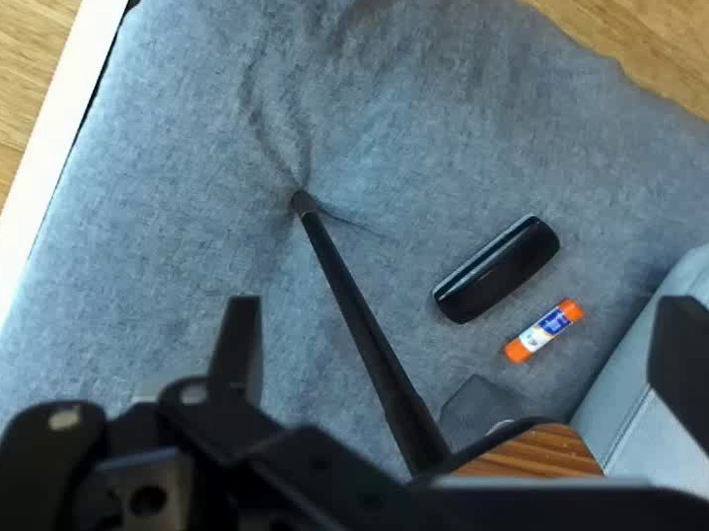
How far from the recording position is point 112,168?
733 mm

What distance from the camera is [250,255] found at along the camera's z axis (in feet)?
2.634

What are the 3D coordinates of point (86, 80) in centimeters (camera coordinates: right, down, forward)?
(-28.7, -19.8, 75.5)

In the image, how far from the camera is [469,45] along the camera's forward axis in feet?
2.734

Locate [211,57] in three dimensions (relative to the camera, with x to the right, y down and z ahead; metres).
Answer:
(-0.144, -0.209, 0.715)

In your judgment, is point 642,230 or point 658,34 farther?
point 658,34

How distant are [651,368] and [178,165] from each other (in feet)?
2.098

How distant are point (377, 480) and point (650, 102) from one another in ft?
3.421

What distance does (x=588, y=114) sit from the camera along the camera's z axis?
3.012 feet

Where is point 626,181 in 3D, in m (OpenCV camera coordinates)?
(0.345, -0.107, 0.935)

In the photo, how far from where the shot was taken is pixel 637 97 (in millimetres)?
1004

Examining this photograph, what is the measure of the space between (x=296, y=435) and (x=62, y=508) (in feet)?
0.100

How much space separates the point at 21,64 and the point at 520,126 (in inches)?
29.55

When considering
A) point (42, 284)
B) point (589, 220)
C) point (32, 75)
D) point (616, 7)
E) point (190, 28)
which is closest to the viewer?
point (190, 28)

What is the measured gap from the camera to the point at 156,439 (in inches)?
4.39

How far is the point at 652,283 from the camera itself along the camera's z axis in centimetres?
95.9

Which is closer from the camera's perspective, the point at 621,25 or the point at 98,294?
the point at 98,294

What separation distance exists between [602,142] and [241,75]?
0.470 meters

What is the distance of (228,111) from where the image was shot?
734 millimetres

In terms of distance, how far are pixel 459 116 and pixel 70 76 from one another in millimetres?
432

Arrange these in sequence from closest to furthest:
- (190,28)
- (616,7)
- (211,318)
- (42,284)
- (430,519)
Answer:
(430,519), (190,28), (42,284), (211,318), (616,7)

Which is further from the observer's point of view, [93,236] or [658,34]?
[658,34]

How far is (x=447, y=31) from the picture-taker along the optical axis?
818 mm
